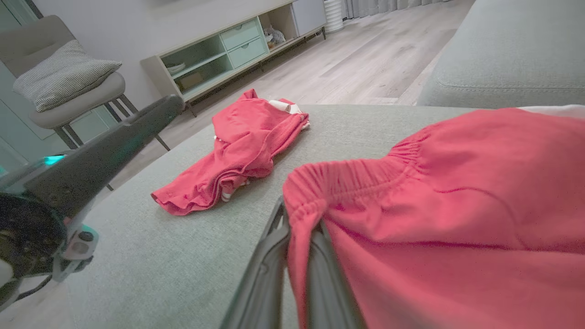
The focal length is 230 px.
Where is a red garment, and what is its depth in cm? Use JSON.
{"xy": [257, 129], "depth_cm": 27.6}
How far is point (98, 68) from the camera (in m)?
1.25
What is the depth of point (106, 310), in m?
0.21
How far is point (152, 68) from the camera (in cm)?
170.1
